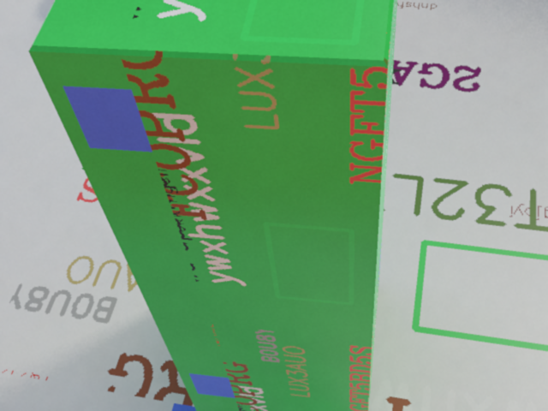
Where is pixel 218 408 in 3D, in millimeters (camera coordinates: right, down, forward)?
(-22, 79, 282)

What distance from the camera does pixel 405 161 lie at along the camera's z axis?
14.49 inches

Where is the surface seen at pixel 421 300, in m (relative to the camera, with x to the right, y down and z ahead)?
(0.066, 0.042, 0.321)

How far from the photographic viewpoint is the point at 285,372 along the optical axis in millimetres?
244

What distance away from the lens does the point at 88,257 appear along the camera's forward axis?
349 millimetres

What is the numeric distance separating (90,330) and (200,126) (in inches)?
8.03

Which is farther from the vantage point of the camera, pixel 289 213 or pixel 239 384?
pixel 239 384

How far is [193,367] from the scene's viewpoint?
25.3 cm

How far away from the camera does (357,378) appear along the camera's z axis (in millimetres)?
238

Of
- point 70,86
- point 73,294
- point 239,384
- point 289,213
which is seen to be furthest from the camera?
point 73,294

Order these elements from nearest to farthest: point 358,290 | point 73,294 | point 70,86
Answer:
point 70,86 < point 358,290 < point 73,294

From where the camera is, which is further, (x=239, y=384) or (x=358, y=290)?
(x=239, y=384)

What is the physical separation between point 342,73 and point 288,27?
14 mm

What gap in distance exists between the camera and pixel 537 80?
15.51 inches

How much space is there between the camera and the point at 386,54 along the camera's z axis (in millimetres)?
128

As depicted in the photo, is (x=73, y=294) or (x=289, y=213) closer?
(x=289, y=213)

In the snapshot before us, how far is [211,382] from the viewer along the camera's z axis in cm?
26.1

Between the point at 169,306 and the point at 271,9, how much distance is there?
10.9 centimetres

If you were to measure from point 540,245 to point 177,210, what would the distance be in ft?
0.709

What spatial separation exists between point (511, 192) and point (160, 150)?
0.240m

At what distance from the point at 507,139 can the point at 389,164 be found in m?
0.063

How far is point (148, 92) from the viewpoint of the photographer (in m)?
0.142

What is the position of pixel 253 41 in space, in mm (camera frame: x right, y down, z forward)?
(-4, -30, 133)
